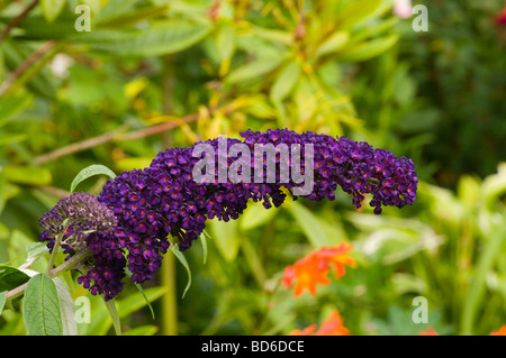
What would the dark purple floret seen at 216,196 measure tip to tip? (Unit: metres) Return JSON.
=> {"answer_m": 0.187}
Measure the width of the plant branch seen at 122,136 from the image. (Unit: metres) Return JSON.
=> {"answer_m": 0.006}
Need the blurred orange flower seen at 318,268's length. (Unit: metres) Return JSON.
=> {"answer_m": 0.055}
